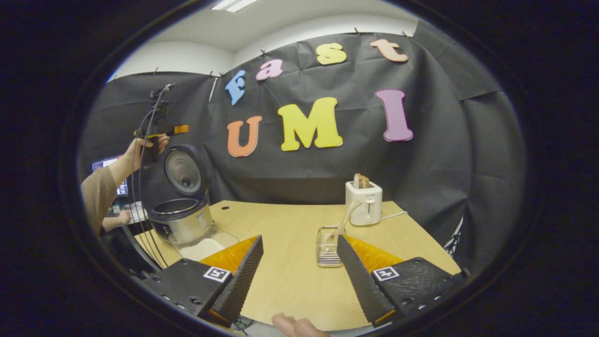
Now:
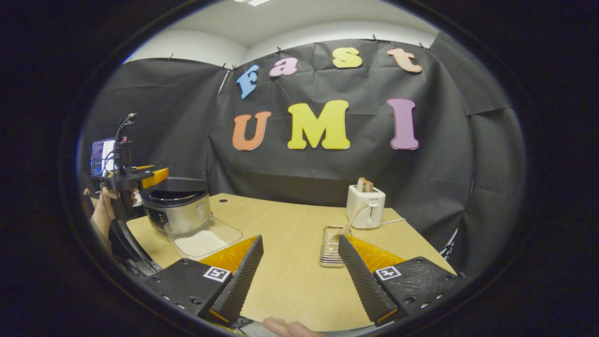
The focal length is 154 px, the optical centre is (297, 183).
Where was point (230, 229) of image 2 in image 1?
[229, 236]
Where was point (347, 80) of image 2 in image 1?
[334, 76]
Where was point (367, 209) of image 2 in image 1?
[363, 206]
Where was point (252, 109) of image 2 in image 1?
[243, 115]
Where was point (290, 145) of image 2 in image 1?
[283, 147]
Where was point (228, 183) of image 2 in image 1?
[228, 190]
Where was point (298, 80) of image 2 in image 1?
[285, 81]
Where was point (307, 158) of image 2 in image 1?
[302, 159]
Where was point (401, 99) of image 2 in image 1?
[390, 90]
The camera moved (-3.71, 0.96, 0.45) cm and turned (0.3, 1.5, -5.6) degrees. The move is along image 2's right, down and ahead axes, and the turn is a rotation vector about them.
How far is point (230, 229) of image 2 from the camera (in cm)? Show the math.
Same point in image 1: (229, 236)
Lens distortion: too large to triangulate
Estimated depth ≈ 52.4 cm
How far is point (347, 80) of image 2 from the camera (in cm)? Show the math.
Same point in image 1: (334, 76)
Lens distortion: too large to triangulate
Estimated depth ≈ 67.1 cm
